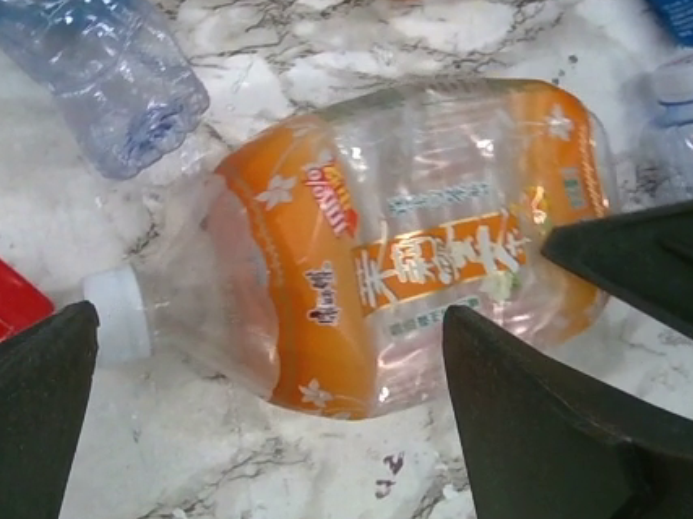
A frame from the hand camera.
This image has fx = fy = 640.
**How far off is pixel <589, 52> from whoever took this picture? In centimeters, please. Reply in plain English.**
35.4 centimetres from the camera.

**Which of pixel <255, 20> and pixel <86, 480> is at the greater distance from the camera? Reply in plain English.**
Pixel <255, 20>, I'd say.

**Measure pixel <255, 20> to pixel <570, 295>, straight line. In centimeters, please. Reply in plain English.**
I get 16.6 centimetres.

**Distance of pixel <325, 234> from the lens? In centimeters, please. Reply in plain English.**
Around 19.3 centimetres.

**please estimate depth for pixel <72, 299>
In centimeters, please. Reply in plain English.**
Approximately 22.1 centimetres.

